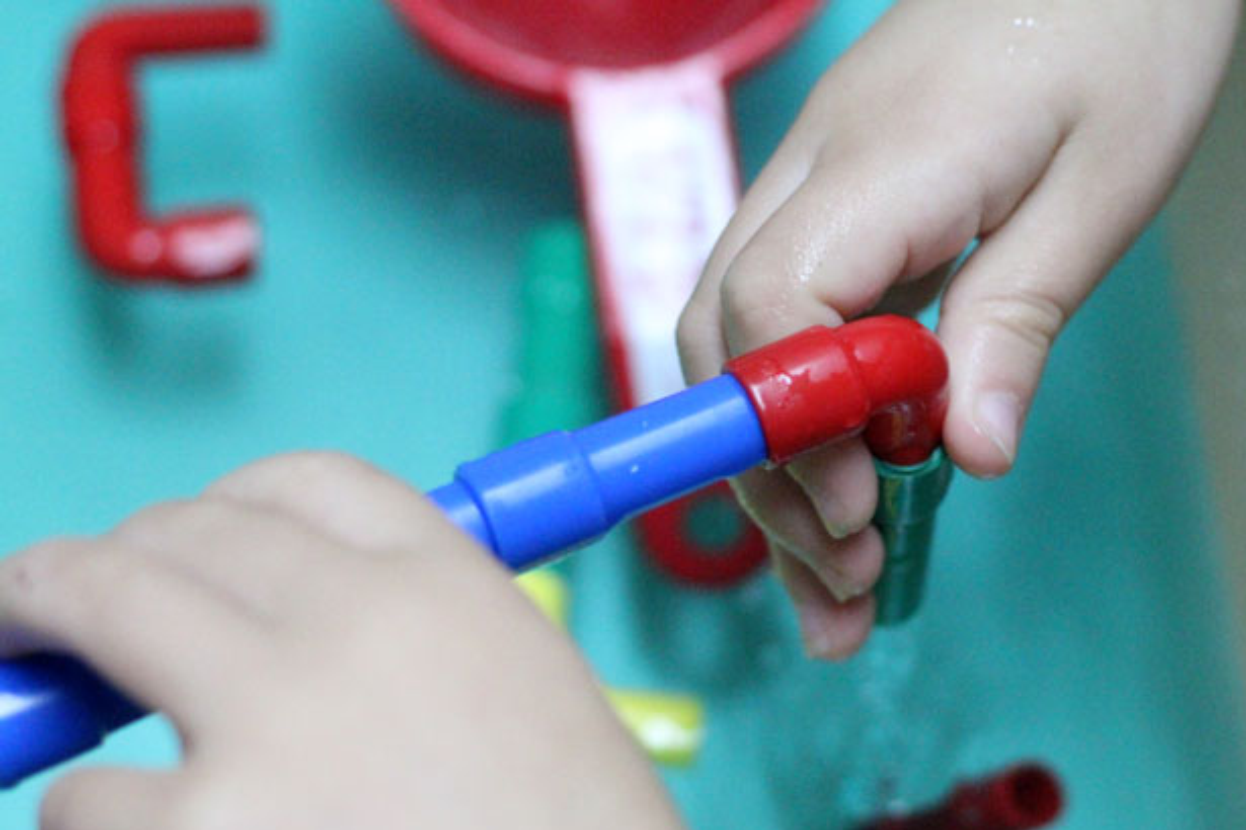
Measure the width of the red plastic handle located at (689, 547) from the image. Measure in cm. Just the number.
3.1
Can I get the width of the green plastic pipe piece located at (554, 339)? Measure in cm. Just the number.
1.8
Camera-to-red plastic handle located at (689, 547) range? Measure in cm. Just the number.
52.4
